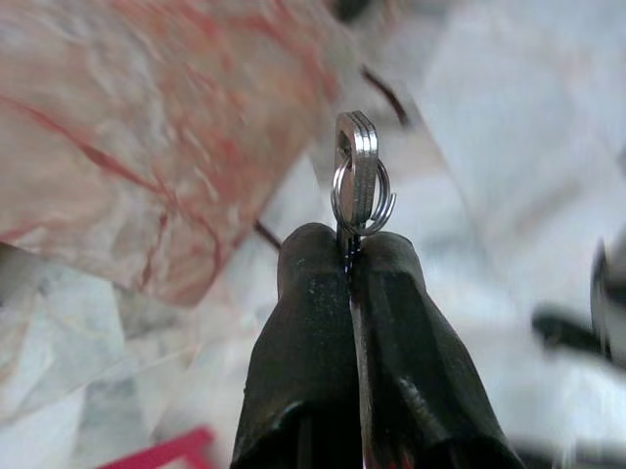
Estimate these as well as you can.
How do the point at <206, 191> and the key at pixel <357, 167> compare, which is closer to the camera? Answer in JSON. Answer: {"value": "key at pixel <357, 167>"}
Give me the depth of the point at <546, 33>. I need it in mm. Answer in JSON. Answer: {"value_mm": 970}
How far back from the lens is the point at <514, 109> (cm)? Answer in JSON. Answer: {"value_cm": 92.3}
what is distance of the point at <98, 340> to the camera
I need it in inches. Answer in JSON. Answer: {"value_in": 41.3}
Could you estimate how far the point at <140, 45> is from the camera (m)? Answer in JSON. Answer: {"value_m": 0.465}
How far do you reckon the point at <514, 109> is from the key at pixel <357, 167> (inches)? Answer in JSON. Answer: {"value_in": 39.4}
